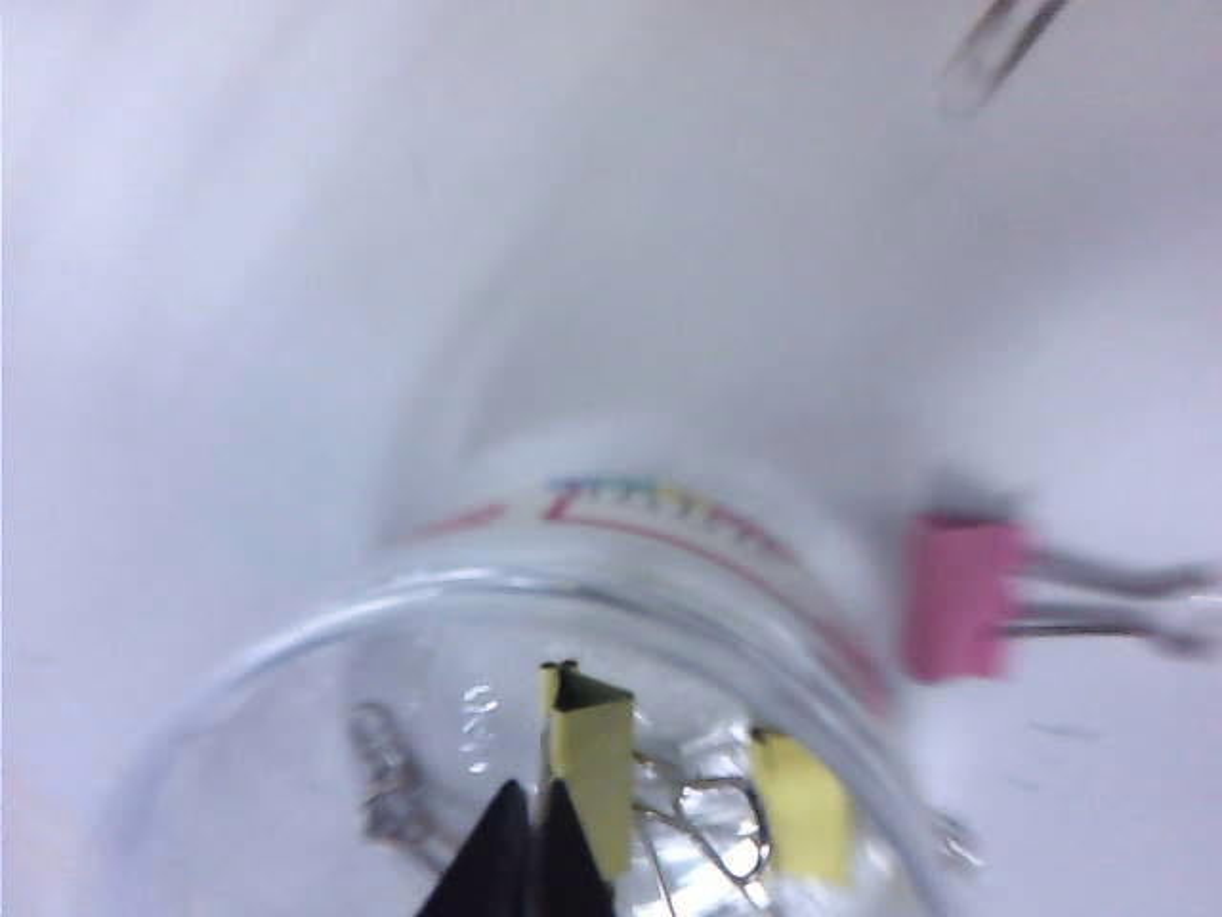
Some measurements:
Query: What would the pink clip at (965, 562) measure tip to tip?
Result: 3 cm
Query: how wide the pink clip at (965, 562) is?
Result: 2 cm
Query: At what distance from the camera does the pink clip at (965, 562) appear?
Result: 14 cm
